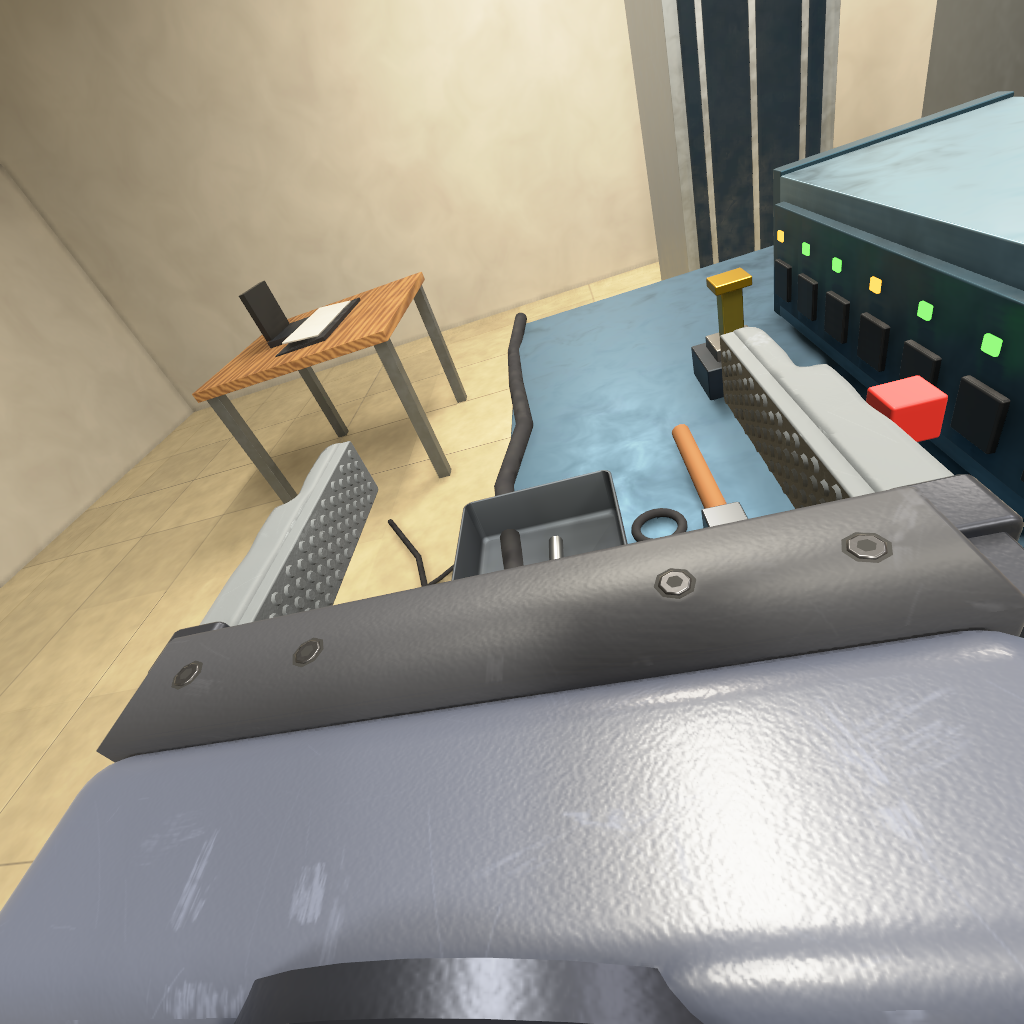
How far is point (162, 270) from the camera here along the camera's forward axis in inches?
167.95

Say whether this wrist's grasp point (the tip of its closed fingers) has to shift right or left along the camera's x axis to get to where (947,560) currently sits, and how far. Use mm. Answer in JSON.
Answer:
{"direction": "right", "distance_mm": 39}

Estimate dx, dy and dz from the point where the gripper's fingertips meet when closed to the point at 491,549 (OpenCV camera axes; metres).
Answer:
(-0.029, 0.072, 0.446)

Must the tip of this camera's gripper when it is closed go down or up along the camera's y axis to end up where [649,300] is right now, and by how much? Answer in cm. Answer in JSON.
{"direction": "up", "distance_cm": 41.3}

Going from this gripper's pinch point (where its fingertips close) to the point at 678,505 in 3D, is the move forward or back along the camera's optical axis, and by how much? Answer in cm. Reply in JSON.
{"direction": "forward", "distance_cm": 40.8}

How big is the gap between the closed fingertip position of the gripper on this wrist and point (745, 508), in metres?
0.44

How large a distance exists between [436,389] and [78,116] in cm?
324.8

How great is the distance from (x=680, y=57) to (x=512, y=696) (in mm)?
2601

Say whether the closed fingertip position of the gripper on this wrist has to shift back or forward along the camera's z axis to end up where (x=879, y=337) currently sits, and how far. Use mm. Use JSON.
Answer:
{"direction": "forward", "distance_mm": 377}

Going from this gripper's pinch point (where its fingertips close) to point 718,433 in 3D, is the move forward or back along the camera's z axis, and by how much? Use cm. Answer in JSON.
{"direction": "forward", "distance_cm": 48.5}

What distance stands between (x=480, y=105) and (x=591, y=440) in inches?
154.68

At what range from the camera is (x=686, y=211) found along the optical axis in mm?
2215

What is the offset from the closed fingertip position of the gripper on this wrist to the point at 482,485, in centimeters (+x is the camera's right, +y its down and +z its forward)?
(-14.3, -9.6, 222.8)

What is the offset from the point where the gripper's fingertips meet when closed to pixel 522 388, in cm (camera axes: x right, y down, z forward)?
(1.3, -19.0, 74.7)

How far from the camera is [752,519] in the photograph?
65mm

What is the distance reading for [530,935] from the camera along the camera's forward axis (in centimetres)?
3.9

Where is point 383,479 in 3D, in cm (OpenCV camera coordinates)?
(-68.9, -17.4, 273.5)

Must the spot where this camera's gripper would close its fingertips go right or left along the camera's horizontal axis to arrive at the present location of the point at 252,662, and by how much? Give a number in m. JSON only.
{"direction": "left", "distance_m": 0.043}

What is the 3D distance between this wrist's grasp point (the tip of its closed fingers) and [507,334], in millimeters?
3988

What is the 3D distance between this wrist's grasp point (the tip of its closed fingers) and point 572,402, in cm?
69.3
